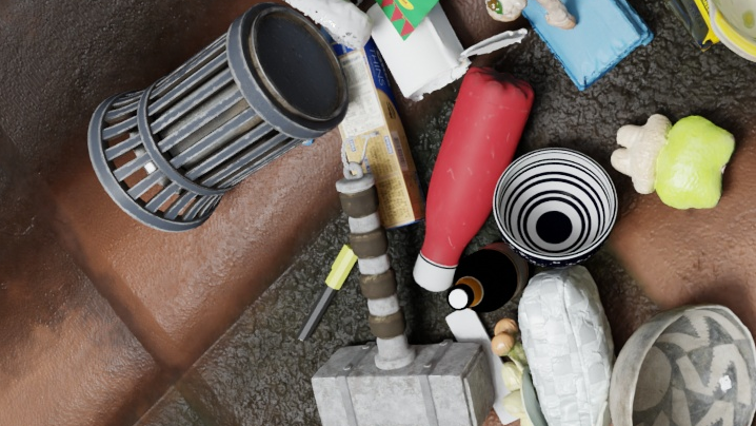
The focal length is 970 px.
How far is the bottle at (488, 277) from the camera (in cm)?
93.3
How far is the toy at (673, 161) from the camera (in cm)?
94.2
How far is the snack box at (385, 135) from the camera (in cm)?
102.3
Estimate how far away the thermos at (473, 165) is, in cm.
98.9
